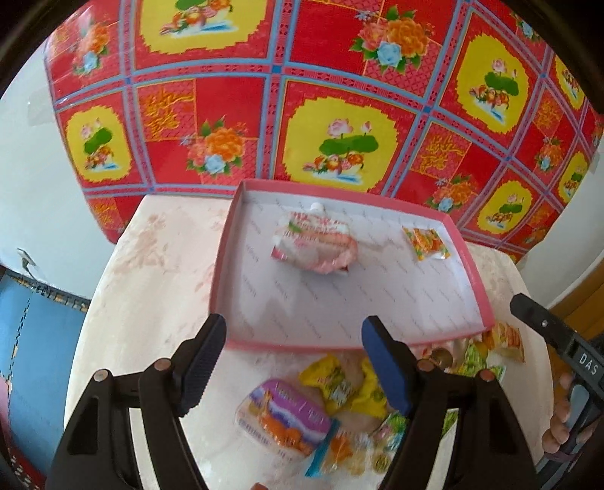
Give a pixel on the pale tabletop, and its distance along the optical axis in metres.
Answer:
(151, 283), 0.178 metres

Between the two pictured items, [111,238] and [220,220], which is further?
[111,238]

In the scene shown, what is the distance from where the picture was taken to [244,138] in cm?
20.2

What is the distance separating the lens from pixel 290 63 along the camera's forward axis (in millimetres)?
143

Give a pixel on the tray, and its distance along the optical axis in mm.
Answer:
[468, 264], 223 mm

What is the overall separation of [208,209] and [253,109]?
0.395ft

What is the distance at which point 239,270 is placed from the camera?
20.0cm

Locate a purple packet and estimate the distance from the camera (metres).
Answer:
[287, 415], 0.123 metres

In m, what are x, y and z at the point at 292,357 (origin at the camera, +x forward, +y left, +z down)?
(0.164, 0.000, 0.076)

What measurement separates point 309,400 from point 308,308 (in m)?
0.08

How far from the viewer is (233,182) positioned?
0.24 meters

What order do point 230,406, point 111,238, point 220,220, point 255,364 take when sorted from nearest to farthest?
point 230,406
point 255,364
point 220,220
point 111,238

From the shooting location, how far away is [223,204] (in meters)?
0.25

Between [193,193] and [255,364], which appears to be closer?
[255,364]

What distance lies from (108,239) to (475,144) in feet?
1.83

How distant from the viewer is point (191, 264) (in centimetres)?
19.9

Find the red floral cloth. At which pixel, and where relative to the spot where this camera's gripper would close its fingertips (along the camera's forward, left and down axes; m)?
[340, 94], offset (0.034, -0.043, -0.179)

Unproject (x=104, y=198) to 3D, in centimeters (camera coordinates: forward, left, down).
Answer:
(24.2, 26.9, -8.5)

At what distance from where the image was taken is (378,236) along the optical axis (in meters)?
0.26

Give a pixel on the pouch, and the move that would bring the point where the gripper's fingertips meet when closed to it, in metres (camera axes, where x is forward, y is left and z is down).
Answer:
(315, 243), offset (0.050, -0.019, -0.045)

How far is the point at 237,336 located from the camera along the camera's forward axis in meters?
0.17

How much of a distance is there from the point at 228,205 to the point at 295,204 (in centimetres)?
7.6
